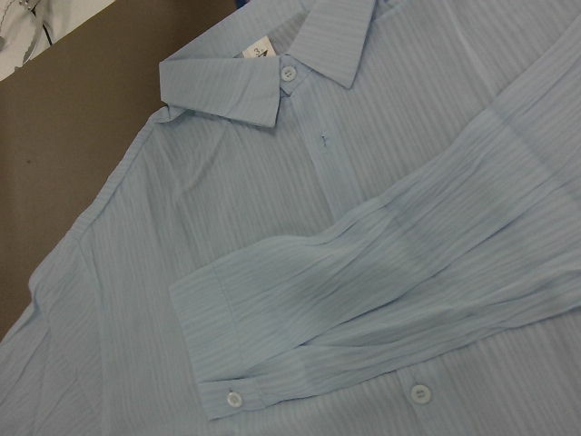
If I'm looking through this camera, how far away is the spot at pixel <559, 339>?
9.7 inches
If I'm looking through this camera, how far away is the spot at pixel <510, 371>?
10.0 inches
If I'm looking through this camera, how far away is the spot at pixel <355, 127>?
12.4 inches
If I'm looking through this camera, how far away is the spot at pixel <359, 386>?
11.1 inches
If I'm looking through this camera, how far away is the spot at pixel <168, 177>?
14.7 inches
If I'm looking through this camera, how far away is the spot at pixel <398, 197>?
11.5 inches
